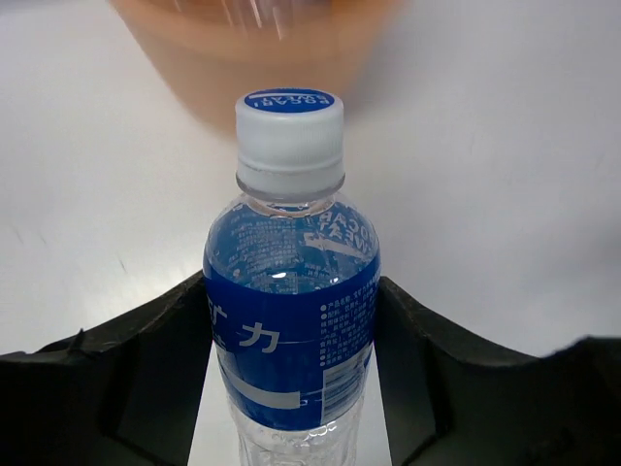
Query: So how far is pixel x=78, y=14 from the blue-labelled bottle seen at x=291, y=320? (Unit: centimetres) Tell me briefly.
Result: Roughly 45.3cm in a straight line.
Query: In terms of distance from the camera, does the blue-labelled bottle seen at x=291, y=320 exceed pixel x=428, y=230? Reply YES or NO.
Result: NO
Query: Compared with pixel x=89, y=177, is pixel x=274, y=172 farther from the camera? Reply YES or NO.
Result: NO
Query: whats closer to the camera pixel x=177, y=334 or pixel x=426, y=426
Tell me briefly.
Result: Pixel x=426, y=426 is nearer the lens.
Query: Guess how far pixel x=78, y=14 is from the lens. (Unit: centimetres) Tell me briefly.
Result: About 39.7cm.
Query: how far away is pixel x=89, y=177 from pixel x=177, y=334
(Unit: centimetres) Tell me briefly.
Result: I get 36.6cm.
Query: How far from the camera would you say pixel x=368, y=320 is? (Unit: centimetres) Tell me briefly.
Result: Around 13.3cm.
